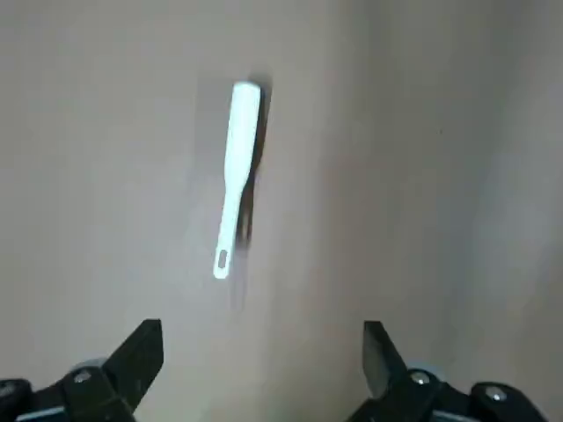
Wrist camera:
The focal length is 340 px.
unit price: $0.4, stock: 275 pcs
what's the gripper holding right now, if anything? nothing, it's empty
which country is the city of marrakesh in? morocco
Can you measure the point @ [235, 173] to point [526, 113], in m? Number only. 0.451
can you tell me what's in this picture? a long white utensil, with a flat wide end and a hole in its handle, lies on a plain shiny surface, with two black gripper fingers at the bottom of the view.
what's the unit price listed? $0.4
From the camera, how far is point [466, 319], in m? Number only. 0.580
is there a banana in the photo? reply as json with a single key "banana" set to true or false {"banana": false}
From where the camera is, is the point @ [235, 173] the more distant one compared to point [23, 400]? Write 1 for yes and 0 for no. 1
